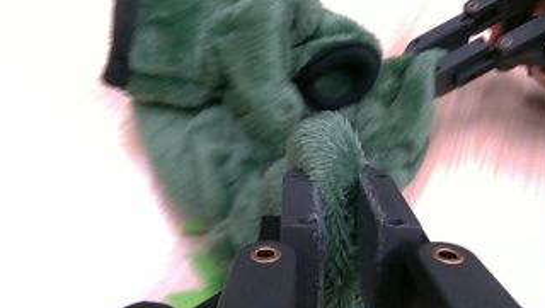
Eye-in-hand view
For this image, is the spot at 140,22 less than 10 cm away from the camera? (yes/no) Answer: No.
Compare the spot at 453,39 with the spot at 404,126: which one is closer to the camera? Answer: The spot at 404,126 is nearer the lens.
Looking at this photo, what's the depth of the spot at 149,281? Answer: I'd say 16.5 cm.
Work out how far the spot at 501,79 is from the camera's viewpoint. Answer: Depth: 29.7 cm.
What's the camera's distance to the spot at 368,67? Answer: The spot at 368,67 sits about 18.1 cm away.
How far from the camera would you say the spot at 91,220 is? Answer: 17.7 cm or so.
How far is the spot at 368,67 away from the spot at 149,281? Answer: I'd say 14.3 cm.
